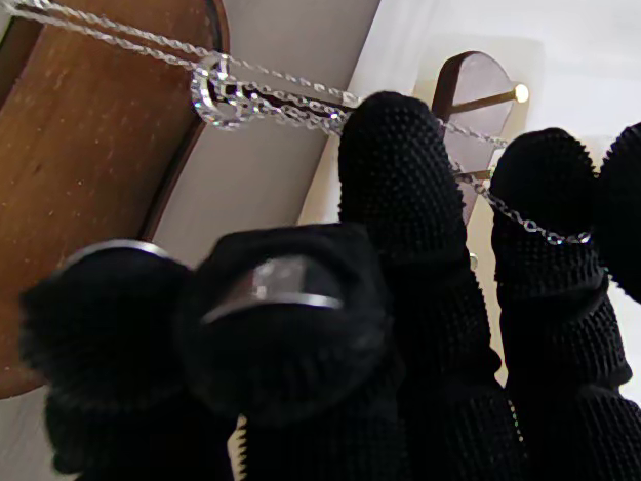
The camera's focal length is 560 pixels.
Of pixel (598, 355) and pixel (270, 268), the shallower in depth is pixel (270, 268).
The camera is separated from pixel (75, 99) by 28.4 cm.
Relative to the camera, pixel (476, 429) sits at a depth of 9.1 cm.
distance from pixel (448, 262) to pixel (598, 355) is roughly 3.8 cm
